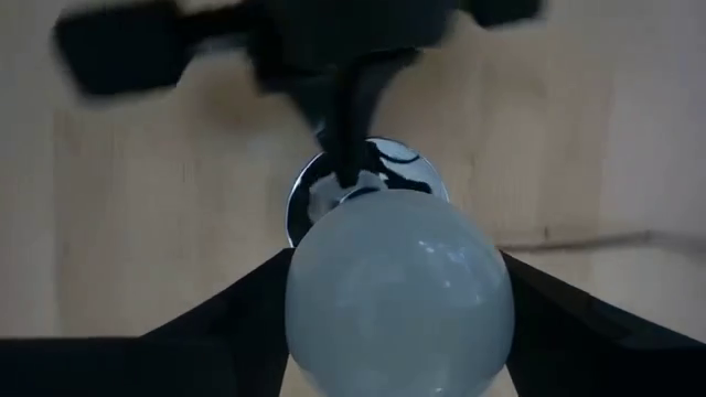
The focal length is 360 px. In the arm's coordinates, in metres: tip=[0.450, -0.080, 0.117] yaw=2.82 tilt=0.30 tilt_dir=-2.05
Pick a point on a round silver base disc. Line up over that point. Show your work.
Round silver base disc: at (317, 194)
Where the gripper would land: (390, 261)
Gap right in the picture ≈ -0.029 m
Gap up in the picture ≈ 0.015 m
Picture right, in the arm's axes = (cos(yaw), sin(yaw)) = (cos(2.82), sin(2.82)) = (-0.949, 0.316)
Picture up, in the arm's axes = (-sin(yaw), cos(yaw)) = (-0.316, -0.949)
Move = gap right · picture right + gap up · picture up = -0.029 · (-0.949, 0.316) + 0.015 · (-0.316, -0.949) = (0.023, -0.023) m
New position = tip + move = (0.450, -0.080) + (0.023, -0.023) = (0.473, -0.103) m
Length of the move = √(0.023² + (-0.023)²) = 0.033 m
Already lined up (within 0.02 m)? 0.033 ≥ 0.02, so no
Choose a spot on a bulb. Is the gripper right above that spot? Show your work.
Bulb: at (400, 314)
Where the gripper would land: (390, 261)
Gap right in the picture ≈ -0.003 m
Gap up in the picture ≈ -0.003 m
Picture right, in the arm's axes = (cos(yaw), sin(yaw)) = (cos(2.82), sin(2.82)) = (-0.949, 0.316)
Picture up, in the arm's axes = (-sin(yaw), cos(yaw)) = (-0.316, -0.949)
Move = gap right · picture right + gap up · picture up = -0.003 · (-0.949, 0.316) + (-0.003) · (-0.316, -0.949) = (0.004, 0.002) m
New position = tip + move = (0.450, -0.080) + (0.004, 0.002) = (0.454, -0.078) m
Length of the move = √(0.004² + 0.002²) = 0.004 m
Lined up (within 0.02 m)? 0.004 < 0.02, so yes
